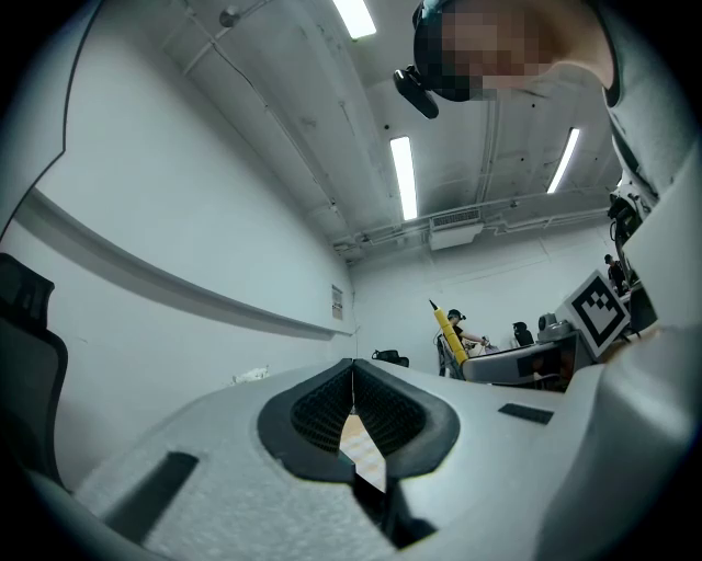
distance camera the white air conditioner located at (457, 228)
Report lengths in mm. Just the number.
2479
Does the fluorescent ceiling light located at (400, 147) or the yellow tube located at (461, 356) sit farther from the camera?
fluorescent ceiling light
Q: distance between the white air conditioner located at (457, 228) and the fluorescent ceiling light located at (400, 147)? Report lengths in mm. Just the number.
1822
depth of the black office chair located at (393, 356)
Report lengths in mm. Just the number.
2003
